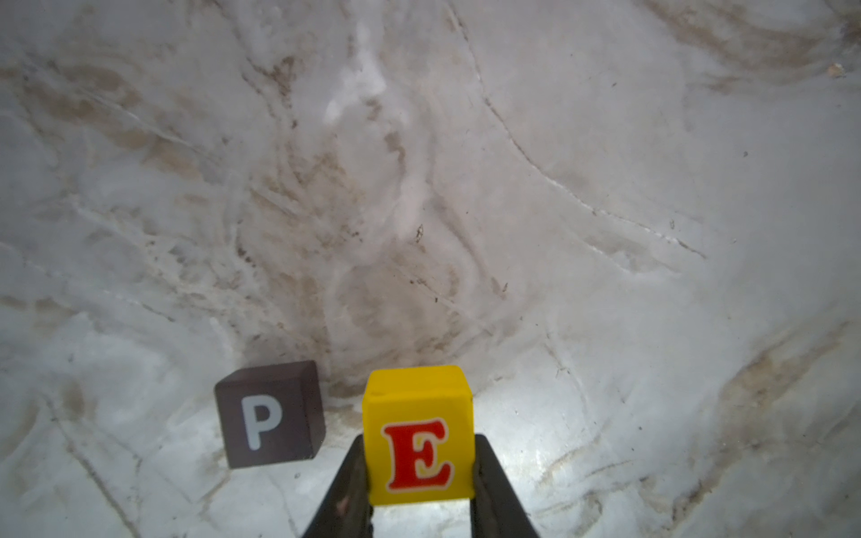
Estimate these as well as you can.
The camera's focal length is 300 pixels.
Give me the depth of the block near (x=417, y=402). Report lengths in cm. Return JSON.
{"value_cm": 7.7}
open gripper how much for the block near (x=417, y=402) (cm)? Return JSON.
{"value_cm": 2.8}
